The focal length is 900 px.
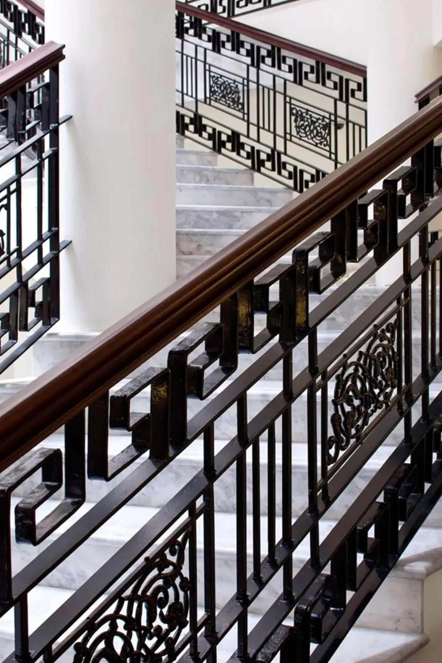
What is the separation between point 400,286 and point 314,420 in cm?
43

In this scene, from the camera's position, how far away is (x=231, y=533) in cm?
241

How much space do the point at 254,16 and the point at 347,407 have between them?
223 inches

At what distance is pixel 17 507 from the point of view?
133cm

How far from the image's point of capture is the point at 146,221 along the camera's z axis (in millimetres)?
3415

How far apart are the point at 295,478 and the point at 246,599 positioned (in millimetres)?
744

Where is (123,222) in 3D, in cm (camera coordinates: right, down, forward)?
(-37, -41, 338)

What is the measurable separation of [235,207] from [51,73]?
1525mm

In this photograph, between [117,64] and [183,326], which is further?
[117,64]

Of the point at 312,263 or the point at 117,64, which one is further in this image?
the point at 117,64

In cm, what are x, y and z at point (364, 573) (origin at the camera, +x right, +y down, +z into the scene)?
(32, 54, 204)

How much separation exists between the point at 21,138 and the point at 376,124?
235cm

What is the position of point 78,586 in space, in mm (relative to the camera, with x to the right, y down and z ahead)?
(-384, 685, 2475)

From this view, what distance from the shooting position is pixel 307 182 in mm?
6582

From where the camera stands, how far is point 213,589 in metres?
1.73

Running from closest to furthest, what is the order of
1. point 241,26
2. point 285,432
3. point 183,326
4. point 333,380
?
point 183,326 < point 285,432 < point 333,380 < point 241,26

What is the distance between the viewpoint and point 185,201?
16.5ft

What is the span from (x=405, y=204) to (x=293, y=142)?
4.40m

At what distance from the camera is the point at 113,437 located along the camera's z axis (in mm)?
3150

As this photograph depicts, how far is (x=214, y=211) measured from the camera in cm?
465

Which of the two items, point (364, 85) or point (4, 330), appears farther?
point (364, 85)

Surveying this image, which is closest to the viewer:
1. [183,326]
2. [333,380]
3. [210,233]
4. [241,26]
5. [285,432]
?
[183,326]

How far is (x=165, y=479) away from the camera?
8.88 feet
